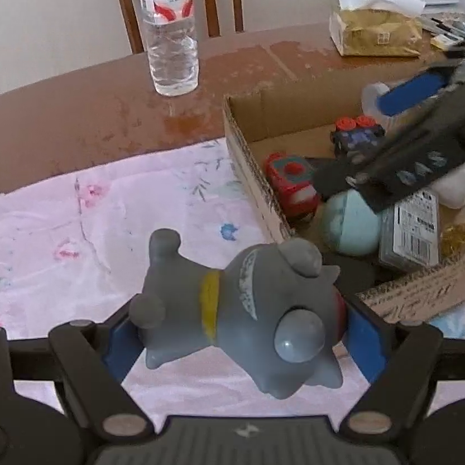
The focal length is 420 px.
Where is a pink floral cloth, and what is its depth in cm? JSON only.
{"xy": [42, 255], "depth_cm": 34.1}
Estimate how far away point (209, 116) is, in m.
0.49
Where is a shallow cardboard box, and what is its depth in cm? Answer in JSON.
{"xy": [293, 116], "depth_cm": 42.1}
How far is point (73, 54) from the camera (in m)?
1.18
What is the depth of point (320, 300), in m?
0.13
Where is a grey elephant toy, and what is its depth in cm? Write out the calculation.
Position in the image: (274, 311)
Edges: (129, 307), (344, 322)
Span in the image = √((344 - 129)² + (322 - 307)²) = 216 px
Physical span ≈ 6.8 cm
Depth = focal length · physical span / span in the image = 420 · 6.8 / 216 = 13.2 cm
